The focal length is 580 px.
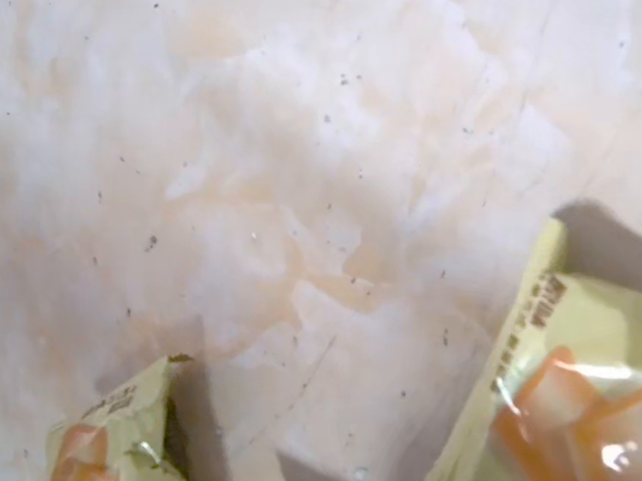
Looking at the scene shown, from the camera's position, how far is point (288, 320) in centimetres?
13.7

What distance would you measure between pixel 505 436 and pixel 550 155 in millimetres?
46

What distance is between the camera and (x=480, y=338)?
0.10 metres

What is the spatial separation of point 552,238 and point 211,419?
100 mm

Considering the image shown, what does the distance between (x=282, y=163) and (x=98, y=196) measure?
8.1cm

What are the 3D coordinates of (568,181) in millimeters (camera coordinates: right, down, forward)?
(43, -9, 96)

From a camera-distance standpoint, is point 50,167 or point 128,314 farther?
point 50,167

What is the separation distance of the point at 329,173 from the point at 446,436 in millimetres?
60

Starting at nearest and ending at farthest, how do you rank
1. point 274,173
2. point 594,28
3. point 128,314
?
point 594,28
point 274,173
point 128,314

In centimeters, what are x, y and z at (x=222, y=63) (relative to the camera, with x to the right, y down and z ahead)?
(-2.4, -4.2, 16.1)

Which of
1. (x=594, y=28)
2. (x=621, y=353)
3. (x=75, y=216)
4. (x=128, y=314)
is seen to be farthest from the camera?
(x=75, y=216)

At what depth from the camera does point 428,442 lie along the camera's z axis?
10.9 cm

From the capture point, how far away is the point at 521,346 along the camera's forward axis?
0.272ft

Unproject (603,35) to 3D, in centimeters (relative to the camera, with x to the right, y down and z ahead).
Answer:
(4.8, -3.2, 9.5)

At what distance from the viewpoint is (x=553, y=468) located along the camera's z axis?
7.8 centimetres

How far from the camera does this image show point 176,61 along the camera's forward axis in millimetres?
174

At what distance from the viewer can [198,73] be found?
16.7 centimetres

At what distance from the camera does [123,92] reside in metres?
0.19

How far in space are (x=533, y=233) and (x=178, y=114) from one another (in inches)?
4.33

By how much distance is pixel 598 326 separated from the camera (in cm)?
7.4

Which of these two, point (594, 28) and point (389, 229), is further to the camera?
point (389, 229)

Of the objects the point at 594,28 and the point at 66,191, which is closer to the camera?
the point at 594,28

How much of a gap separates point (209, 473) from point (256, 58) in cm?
10.0
